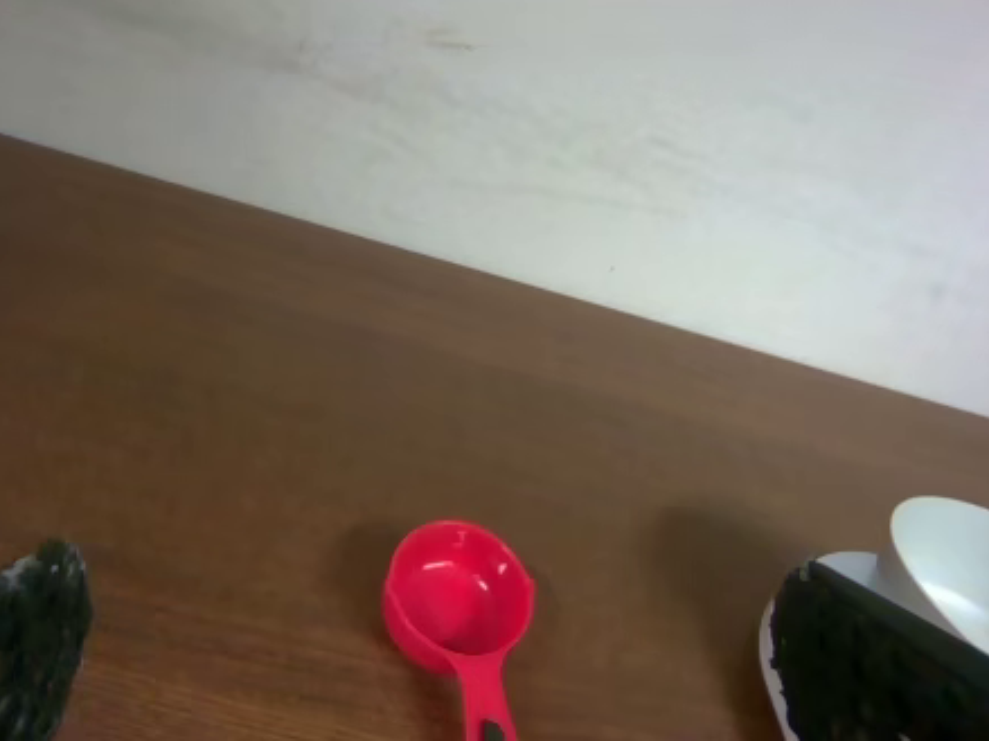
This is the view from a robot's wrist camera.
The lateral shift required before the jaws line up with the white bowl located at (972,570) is 24.4 cm right.
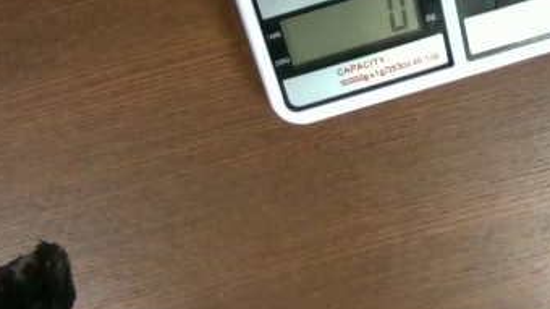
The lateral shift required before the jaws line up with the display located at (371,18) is 1.7 cm right.
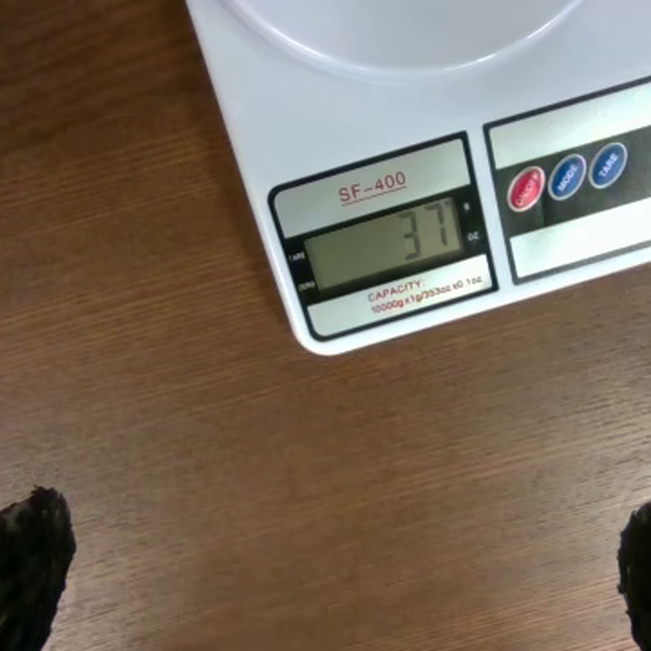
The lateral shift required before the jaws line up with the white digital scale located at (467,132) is 3.6 cm right.
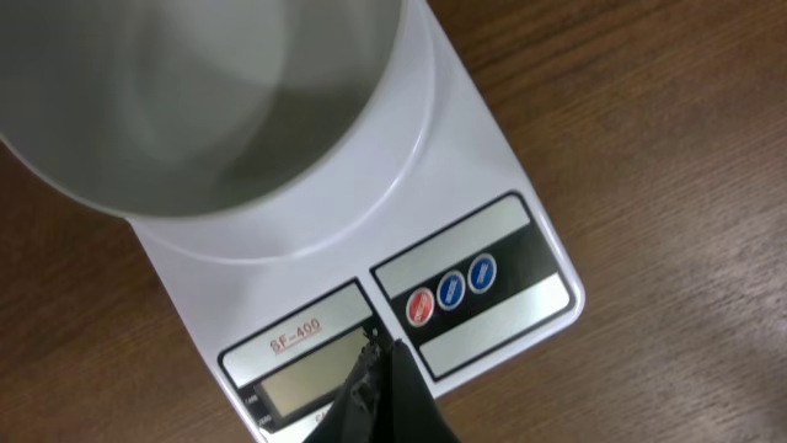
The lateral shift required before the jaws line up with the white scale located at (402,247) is 0.4 cm right.
